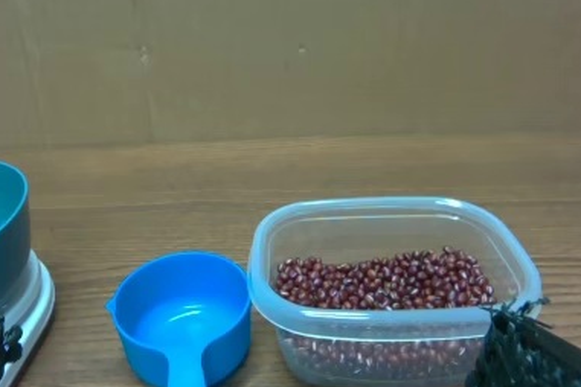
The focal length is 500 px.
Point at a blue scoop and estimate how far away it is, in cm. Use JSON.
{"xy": [180, 302], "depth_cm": 35.1}
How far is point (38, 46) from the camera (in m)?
0.60
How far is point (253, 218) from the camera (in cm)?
46.5
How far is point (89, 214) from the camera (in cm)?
49.3
